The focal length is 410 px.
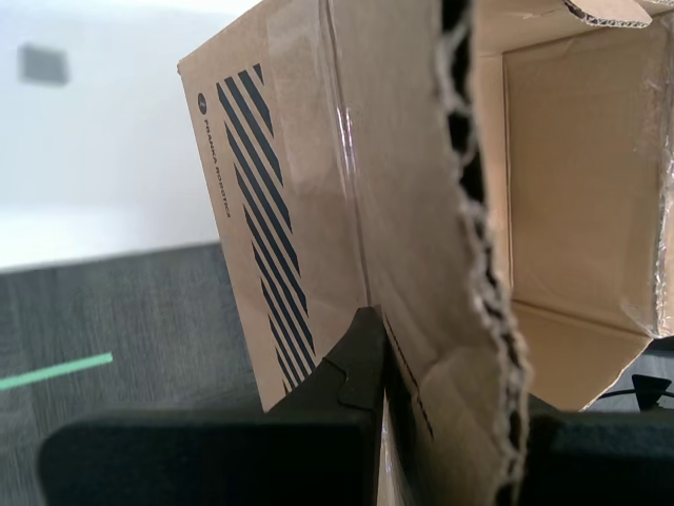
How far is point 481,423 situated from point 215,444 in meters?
0.034

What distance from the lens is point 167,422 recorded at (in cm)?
3.3

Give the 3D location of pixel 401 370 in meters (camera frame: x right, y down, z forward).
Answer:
(0.012, 0.023, 0.085)

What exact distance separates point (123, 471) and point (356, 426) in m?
0.020

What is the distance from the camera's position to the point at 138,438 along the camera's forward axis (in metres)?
0.033

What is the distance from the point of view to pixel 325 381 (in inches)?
2.54

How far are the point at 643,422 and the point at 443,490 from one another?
4.0cm

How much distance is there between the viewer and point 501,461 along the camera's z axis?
4.6cm

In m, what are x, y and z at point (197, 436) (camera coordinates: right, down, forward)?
(-0.012, 0.014, 0.033)

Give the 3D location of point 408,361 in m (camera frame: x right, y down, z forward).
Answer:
(0.012, 0.020, 0.081)

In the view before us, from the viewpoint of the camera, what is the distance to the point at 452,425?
0.060m

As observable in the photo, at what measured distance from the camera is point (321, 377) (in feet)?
0.216

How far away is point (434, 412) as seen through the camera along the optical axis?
6.8 centimetres

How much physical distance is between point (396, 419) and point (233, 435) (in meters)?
0.065

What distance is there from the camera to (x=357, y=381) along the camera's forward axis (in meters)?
0.064

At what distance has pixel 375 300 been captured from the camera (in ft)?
0.332
